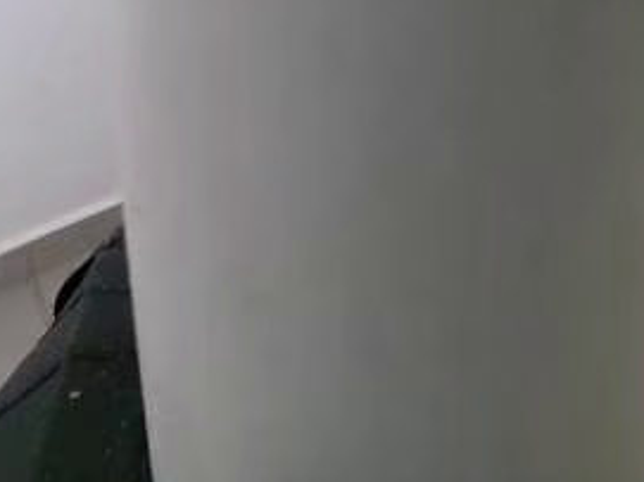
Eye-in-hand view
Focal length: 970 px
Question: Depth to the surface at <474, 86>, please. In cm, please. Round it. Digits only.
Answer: 5

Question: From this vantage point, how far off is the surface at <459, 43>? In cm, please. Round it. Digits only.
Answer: 5

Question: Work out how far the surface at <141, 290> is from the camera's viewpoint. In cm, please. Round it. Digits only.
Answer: 6

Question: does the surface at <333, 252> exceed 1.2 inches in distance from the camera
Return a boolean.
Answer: true

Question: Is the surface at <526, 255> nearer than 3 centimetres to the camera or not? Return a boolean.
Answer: false

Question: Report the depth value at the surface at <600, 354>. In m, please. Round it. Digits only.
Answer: 0.06

